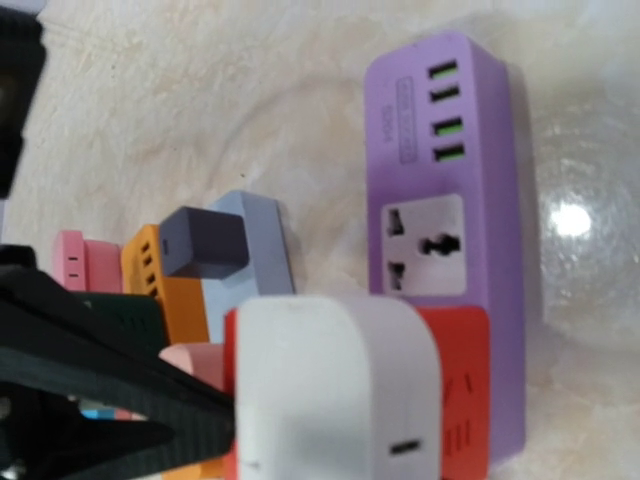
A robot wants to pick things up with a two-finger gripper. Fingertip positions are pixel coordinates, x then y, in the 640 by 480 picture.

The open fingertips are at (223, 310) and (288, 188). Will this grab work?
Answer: No

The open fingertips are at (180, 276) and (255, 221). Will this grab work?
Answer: Yes

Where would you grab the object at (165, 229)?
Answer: [[191, 303], [248, 193]]

